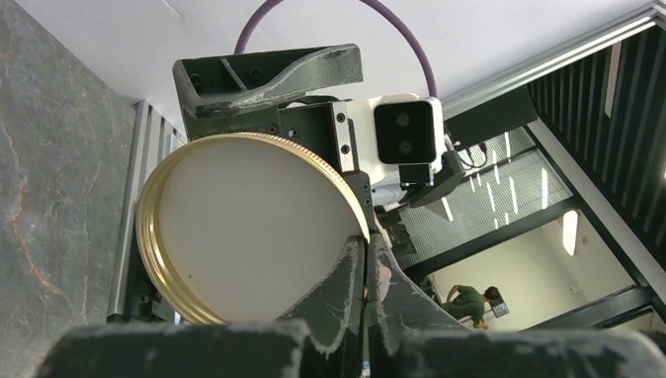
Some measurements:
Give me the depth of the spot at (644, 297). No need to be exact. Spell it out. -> three thousand one hundred eighty-one millimetres
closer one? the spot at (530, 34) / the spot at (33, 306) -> the spot at (33, 306)
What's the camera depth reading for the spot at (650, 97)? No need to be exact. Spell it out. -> two thousand six hundred forty-five millimetres
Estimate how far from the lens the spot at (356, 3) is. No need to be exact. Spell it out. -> six hundred fifty-nine millimetres
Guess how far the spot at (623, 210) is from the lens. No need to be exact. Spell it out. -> three thousand four hundred ninety-eight millimetres
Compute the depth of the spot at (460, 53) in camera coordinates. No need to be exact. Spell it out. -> seven hundred sixty-six millimetres
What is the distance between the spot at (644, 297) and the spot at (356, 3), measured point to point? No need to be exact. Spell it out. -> three thousand seven hundred three millimetres
